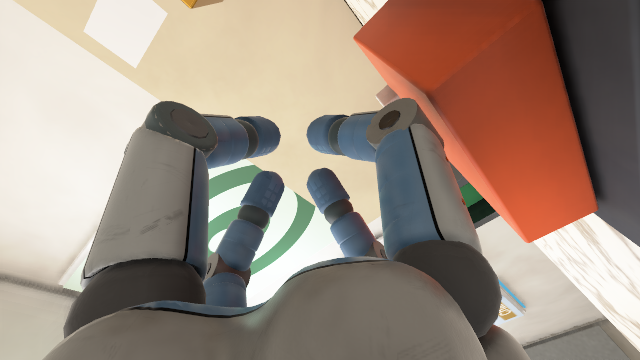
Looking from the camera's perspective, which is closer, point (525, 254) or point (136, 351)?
point (136, 351)

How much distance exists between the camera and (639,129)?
3.42 inches

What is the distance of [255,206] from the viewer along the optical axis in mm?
146

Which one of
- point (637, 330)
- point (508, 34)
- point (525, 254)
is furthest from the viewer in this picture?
point (525, 254)

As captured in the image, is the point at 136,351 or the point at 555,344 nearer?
the point at 136,351

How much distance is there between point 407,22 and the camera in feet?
0.455

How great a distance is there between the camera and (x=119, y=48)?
0.566 m

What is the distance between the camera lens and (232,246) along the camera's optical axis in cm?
13.3

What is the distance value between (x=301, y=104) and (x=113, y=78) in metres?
0.558

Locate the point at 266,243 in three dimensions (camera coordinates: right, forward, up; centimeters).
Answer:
(-24.9, 114.6, -29.6)

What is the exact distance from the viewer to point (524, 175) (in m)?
0.122

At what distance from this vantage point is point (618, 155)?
0.346 ft

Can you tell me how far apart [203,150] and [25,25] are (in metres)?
0.974

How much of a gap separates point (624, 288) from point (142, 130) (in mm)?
437

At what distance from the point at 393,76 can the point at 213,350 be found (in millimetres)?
147

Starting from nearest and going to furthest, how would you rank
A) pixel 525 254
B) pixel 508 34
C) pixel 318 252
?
pixel 508 34 < pixel 318 252 < pixel 525 254

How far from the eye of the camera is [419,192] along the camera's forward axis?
0.062 meters

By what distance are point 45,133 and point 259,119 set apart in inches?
43.04

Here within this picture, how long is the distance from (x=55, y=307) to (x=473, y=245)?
1940 mm

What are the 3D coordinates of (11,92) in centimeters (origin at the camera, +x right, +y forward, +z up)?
(-89.5, 71.4, 25.4)

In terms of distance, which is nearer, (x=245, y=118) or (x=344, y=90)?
(x=245, y=118)

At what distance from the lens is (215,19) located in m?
0.551

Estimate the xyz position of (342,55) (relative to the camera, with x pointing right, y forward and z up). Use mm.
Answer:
(57, 624, 316)
